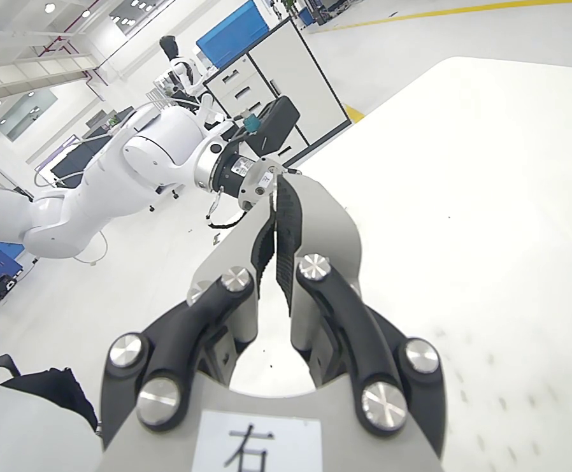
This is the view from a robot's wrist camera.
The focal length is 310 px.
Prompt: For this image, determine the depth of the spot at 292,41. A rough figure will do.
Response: 2.0 metres

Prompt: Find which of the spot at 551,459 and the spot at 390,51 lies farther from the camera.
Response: The spot at 390,51

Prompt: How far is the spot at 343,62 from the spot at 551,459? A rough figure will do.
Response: 4.2 metres

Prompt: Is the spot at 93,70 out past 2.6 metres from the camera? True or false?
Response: True

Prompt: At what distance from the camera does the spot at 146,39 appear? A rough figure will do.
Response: 5.4 metres

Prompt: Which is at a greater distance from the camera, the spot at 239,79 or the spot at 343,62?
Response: The spot at 343,62

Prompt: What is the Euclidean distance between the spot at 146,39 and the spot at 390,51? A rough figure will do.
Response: 5.0 metres

